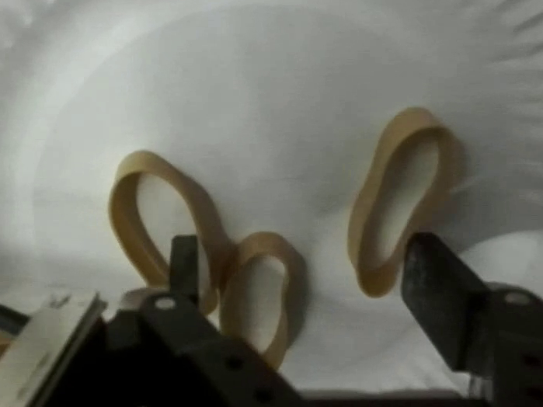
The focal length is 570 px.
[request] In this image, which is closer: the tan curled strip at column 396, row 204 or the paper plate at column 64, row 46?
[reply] paper plate
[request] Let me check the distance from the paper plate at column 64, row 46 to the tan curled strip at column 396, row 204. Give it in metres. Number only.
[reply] 0.103
